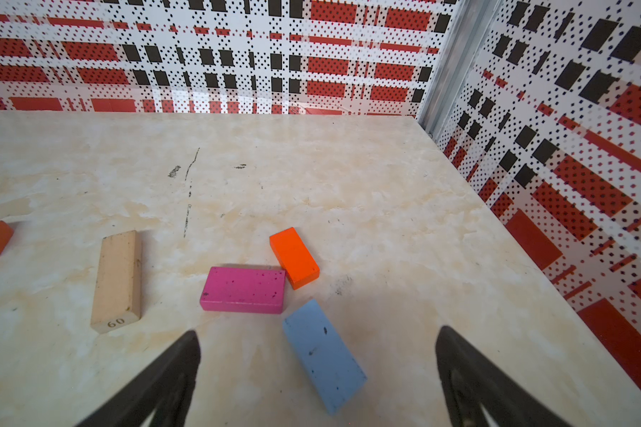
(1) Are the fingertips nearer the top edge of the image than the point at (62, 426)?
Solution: yes
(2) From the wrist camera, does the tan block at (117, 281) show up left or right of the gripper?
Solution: left
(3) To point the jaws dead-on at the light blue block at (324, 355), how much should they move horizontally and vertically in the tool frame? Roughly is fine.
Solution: 7mm to the right; 63mm down
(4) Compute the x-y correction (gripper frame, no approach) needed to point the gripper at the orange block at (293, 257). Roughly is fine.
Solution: 18mm to the left; 40mm down
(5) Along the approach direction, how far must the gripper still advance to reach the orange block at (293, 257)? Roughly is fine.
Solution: 107mm
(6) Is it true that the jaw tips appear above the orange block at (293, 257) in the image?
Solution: no
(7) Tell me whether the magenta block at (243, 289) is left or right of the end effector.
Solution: left
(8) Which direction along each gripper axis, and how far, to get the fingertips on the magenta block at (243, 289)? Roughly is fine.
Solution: 54mm to the left; 45mm down; 76mm forward
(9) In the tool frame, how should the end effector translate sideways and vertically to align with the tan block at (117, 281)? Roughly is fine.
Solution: 147mm to the left; 37mm down
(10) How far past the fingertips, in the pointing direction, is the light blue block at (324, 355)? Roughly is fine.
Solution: 39mm
